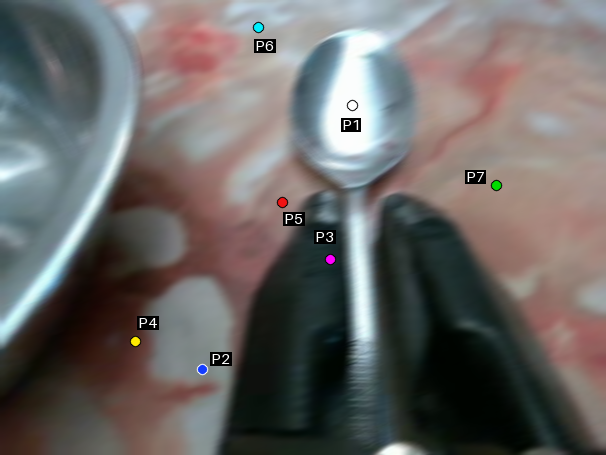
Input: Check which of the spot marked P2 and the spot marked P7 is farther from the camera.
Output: the spot marked P7
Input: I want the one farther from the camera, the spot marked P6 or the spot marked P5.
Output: the spot marked P6
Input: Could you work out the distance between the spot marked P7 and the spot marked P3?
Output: approximately 2.9in
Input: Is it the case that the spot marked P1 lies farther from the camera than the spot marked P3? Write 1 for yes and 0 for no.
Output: 1
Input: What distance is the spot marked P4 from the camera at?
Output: approximately 3.5in
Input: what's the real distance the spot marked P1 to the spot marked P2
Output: approximately 3.5in
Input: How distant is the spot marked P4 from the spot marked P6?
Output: approximately 5.7in
